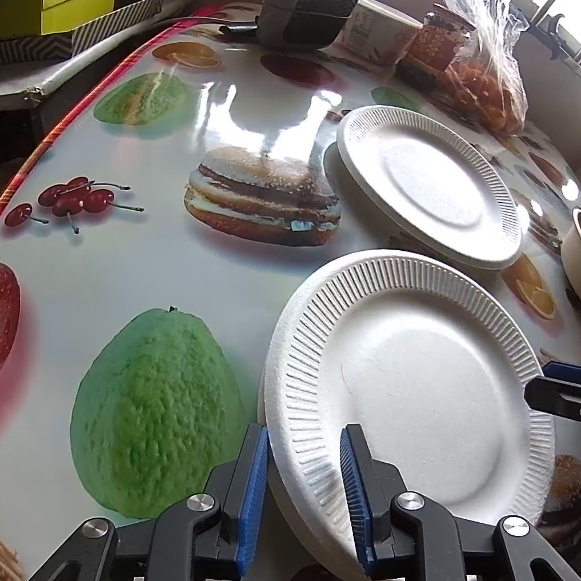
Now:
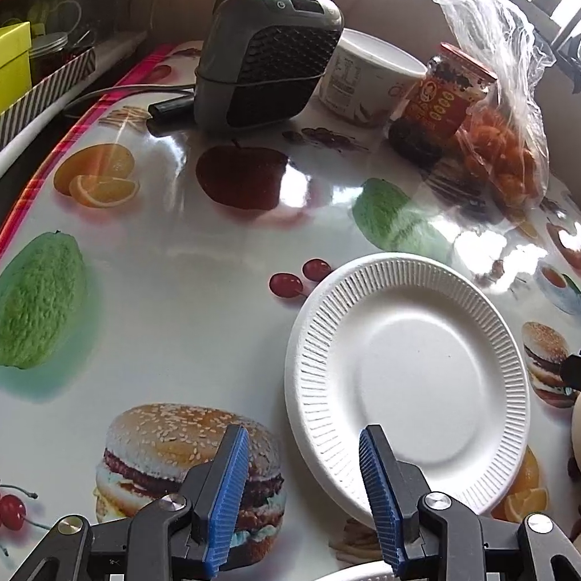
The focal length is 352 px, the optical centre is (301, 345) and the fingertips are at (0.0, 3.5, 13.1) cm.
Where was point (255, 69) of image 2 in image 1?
[307, 3]
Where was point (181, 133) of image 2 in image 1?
[245, 45]
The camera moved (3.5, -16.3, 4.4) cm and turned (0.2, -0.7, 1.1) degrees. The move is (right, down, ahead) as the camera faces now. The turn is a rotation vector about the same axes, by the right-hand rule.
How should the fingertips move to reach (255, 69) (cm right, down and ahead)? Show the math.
Match in image 1: (307, 3)
Lens distortion: too large to triangulate
Depth by eye ≈ 19.5 cm
Right of the camera ≈ -3.3 cm
Down from the camera ≈ -20.0 cm
From the fingertips = (right, down, depth) - fingertips = (-3.3, -20.0, 19.5) - (0.0, 3.5, 13.1) = (-3.3, -23.5, 6.4) cm
Would closing now pinch that exact spot? no
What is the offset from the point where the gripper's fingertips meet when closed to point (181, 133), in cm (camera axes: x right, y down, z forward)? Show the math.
Match in image 1: (245, 45)
Lens distortion: too large to triangulate
Depth by eye ≈ 24.7 cm
Right of the camera ≈ -10.2 cm
Down from the camera ≈ -18.1 cm
From the fingertips = (right, down, depth) - fingertips = (-10.2, -18.1, 24.7) - (0.0, 3.5, 13.1) = (-10.2, -21.6, 11.6) cm
Would closing now pinch that exact spot? no
